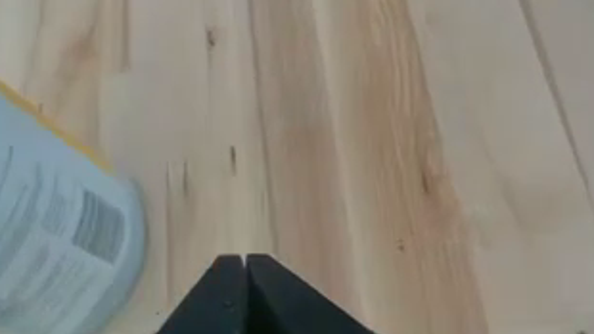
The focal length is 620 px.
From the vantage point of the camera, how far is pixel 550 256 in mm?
238

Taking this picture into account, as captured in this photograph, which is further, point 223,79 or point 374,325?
point 223,79

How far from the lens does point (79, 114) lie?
352mm

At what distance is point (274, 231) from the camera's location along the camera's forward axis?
278 millimetres

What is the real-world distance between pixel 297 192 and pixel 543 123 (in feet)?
0.332

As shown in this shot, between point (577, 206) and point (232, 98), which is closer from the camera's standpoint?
point (577, 206)

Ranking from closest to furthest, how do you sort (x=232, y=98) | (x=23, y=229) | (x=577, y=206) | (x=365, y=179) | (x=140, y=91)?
(x=23, y=229)
(x=577, y=206)
(x=365, y=179)
(x=232, y=98)
(x=140, y=91)

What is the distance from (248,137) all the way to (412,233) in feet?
0.304

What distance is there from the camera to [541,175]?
25.1 centimetres

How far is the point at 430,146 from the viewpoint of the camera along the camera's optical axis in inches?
10.64

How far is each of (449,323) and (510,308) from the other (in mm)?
22

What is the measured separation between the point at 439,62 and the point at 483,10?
30mm

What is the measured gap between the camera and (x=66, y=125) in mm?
352

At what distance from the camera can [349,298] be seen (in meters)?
0.254

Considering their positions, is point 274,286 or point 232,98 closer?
point 274,286

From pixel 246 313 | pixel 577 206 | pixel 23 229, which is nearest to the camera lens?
pixel 246 313

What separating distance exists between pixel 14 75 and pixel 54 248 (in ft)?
0.665

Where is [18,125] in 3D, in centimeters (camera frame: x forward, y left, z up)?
(21.8, 10.4, 1.5)

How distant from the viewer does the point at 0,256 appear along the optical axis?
0.694 feet

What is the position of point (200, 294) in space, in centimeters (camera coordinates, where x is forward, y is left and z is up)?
(8.5, 1.4, -1.8)

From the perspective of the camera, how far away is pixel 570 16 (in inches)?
10.79

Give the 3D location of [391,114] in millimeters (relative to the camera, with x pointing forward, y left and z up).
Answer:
(283, -40, 23)

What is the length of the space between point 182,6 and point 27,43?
122 millimetres
